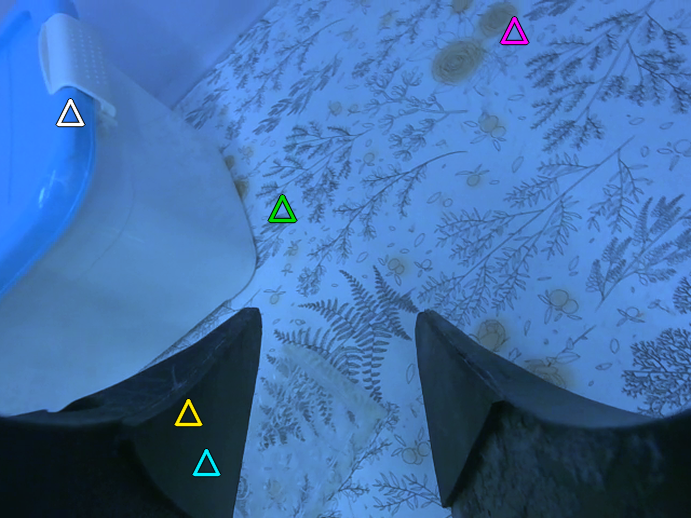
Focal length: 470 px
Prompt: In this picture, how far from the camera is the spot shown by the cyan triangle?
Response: around 91 millimeters

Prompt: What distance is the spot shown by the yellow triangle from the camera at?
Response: around 80 millimeters

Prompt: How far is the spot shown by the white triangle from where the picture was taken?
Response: around 250 millimeters

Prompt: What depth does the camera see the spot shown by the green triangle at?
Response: around 402 millimeters

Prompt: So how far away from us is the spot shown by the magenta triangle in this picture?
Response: around 336 millimeters

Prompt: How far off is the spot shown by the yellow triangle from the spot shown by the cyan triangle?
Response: around 17 millimeters

